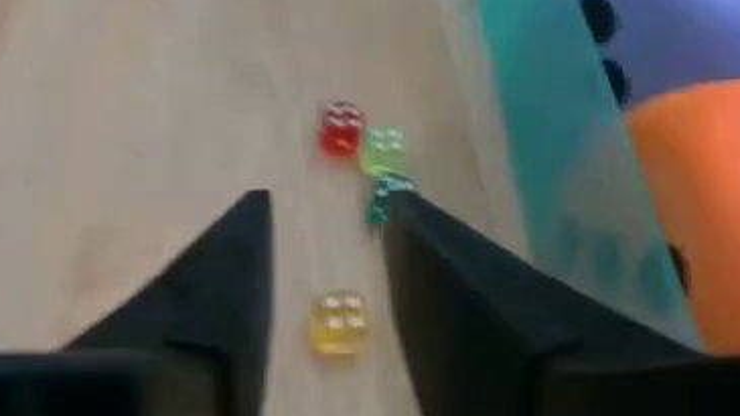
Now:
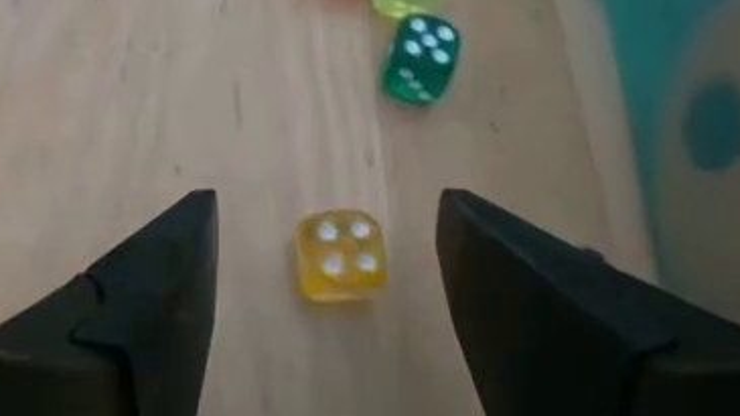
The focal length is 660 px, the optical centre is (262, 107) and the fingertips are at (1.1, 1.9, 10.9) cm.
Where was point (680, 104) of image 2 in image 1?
[552, 236]
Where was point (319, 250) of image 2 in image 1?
[325, 314]
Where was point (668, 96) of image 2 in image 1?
[546, 232]
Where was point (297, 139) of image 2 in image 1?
[309, 247]
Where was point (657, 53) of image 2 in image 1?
[544, 202]
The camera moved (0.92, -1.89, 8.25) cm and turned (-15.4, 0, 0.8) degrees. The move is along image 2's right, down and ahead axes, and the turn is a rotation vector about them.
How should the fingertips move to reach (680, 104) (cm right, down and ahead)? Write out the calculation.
Match in image 1: (552, 236)
Lens distortion: small
With the camera's turn undone = (552, 236) rotated by (15.4, 0, -0.8) degrees = (548, 53)
Shift in x = 548 - 680 = -132 px
Pixels from centre = 548 - 262 = 286 px
Depth = (focal length * move right - pixels from centre * move ahead) / shift = (660 * 0.92 - 286 * 8.25) / (-132) = (607.2 - 2359.5) / (-132) = -1752.3 / (-132) = 13.3 cm
Right of the camera = (x - centre x) * depth / focal length = (680 - 262) * 13.3 / 660 = 8.4 cm
Down from the camera = (y - centre y) * depth / focal length = (104 - 107) * 13.3 / 660 = -0.1 cm
From the fingertips = (right, down, depth) - fingertips = (8.4, -0.1, 13.3) - (1.1, 1.9, 10.9) = (7.3, -2.0, 2.4) cm
Between the fingers? no
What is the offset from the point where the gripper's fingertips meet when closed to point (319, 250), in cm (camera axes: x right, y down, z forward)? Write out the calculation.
Match in image 1: (325, 314)
Lens distortion: small
With the camera's turn undone = (325, 314) rotated by (15.4, 0, -0.8) degrees = (324, 129)
Shift in y = 129 - 250 = -121 px
Pixels from centre = 129 - 107 = 22 px
Depth = (focal length * move down - pixels from centre * move ahead) / shift = (660 * (-1.89) - 22 * 8.25) / (-121) = (-1247.4 - 181.5) / (-121) = -1428.9 / (-121) = 11.8 cm
Right of the camera = (x - centre x) * depth / focal length = (319 - 262) * 11.8 / 660 = 1.0 cm
Down from the camera = (y - centre y) * depth / focal length = (250 - 107) * 11.8 / 660 = 2.6 cm
From the fingertips = (right, down, depth) - fingertips = (1.0, 2.6, 11.8) - (1.1, 1.9, 10.9) = (-0.1, 0.7, 0.9) cm
Between the fingers? maybe
